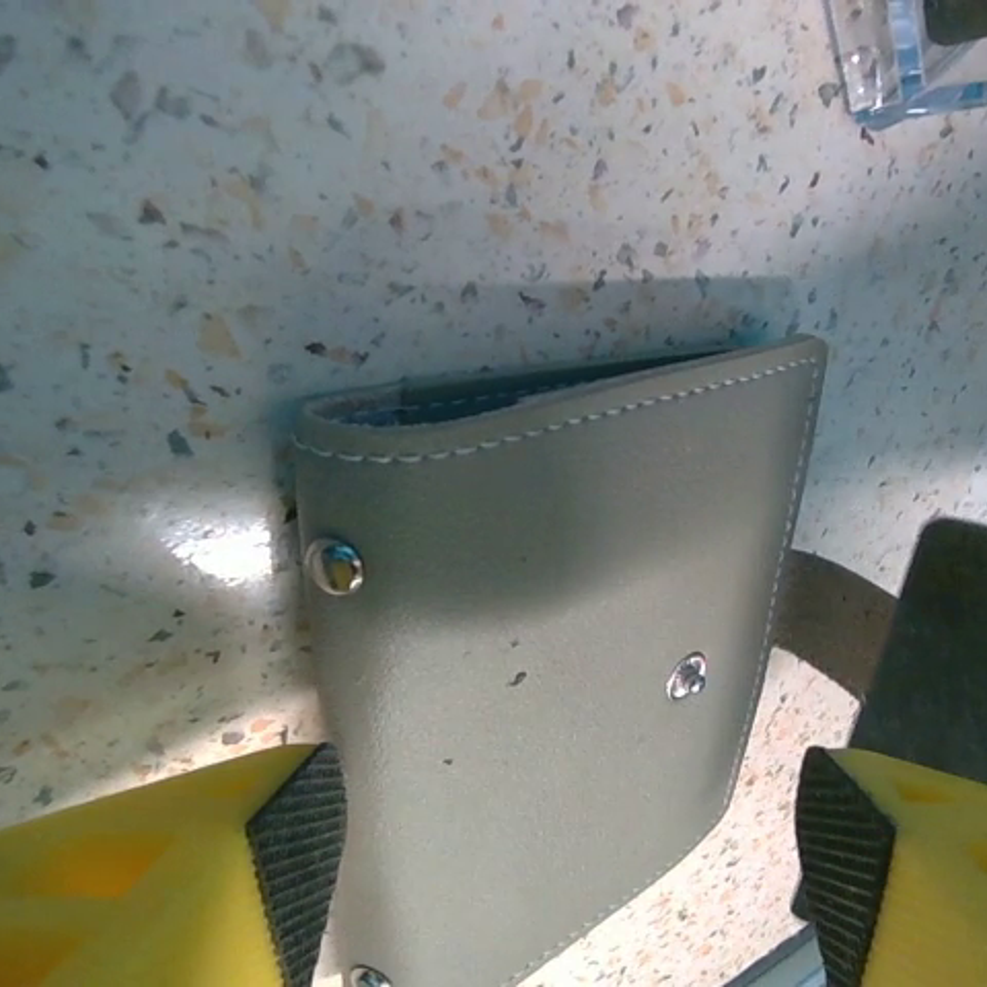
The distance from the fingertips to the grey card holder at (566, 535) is 2.9 centimeters.
